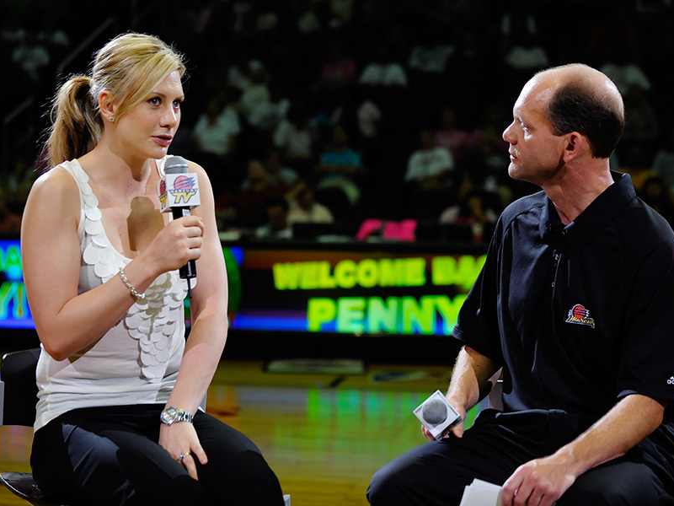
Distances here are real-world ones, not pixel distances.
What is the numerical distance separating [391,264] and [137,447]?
4198 mm

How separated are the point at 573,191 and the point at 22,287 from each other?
15.9ft

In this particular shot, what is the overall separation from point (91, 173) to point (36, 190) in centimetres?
15

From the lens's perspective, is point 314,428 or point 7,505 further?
point 314,428

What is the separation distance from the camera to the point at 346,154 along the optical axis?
912 centimetres

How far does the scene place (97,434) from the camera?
6.80 feet

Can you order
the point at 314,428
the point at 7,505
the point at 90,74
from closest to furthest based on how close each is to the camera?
the point at 90,74 < the point at 7,505 < the point at 314,428

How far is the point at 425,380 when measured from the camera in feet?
19.0

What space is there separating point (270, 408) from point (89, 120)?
297 centimetres

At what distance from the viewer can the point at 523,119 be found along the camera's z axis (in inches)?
87.5

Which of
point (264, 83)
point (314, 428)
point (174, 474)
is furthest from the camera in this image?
point (264, 83)

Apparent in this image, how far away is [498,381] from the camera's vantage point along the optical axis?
2433 mm

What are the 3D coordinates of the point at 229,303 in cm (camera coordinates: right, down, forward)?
(-75, 35, 626)

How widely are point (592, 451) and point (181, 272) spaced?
103 cm

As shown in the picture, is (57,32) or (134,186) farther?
(57,32)

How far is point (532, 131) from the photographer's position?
7.25 ft

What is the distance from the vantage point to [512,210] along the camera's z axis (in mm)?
2409

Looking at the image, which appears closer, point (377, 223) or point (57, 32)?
point (377, 223)

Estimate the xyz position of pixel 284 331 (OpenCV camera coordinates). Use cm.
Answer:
(-37, 54, 621)

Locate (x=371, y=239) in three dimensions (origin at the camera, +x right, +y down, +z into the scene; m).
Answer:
(0.25, -0.09, 6.36)

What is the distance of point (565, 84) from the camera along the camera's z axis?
215cm

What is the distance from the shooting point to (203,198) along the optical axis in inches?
93.0

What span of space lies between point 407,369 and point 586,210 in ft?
13.2
